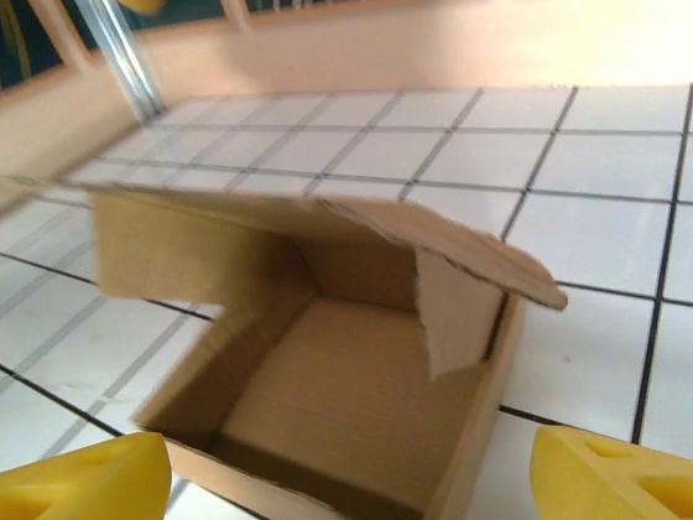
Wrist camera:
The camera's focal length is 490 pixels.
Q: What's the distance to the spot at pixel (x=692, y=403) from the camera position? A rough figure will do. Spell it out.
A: Twenty-three centimetres
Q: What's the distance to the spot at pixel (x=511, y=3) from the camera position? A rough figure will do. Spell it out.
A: Fifty centimetres
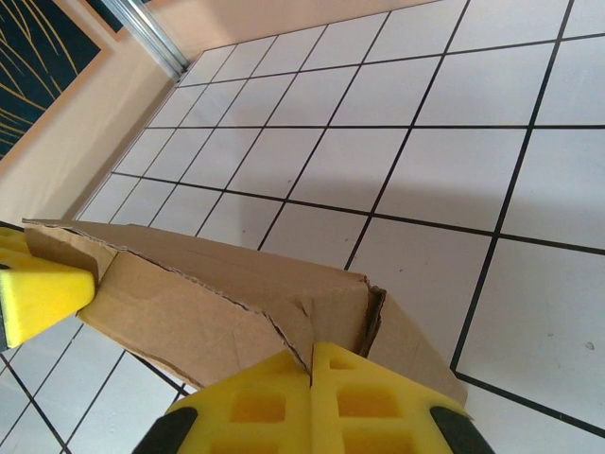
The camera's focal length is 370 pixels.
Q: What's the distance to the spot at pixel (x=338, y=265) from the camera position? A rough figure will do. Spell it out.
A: Thirty-one centimetres
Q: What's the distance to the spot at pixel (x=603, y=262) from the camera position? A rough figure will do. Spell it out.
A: Twenty-two centimetres
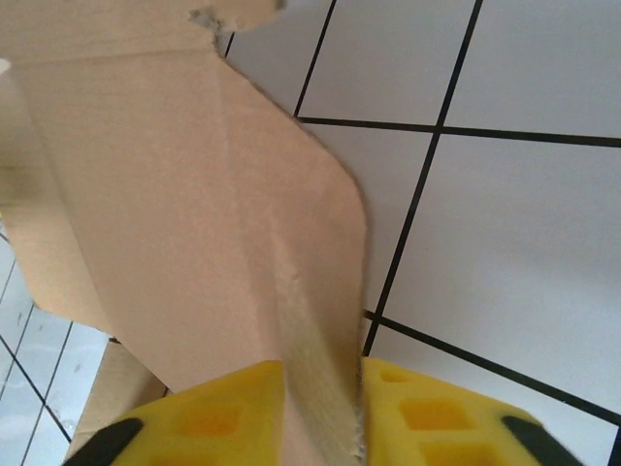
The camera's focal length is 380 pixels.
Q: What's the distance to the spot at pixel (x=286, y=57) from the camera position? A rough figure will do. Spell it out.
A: Twenty-seven centimetres
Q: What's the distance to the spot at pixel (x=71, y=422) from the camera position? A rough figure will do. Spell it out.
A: Thirty-three centimetres
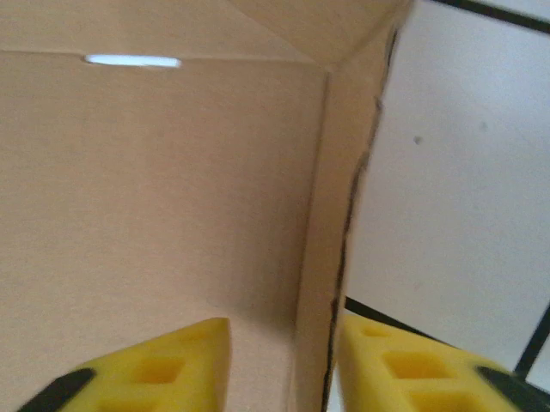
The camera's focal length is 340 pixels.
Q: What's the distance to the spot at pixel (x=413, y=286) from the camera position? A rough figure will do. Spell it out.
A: Eleven centimetres
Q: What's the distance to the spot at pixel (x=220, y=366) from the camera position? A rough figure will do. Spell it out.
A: Nine centimetres
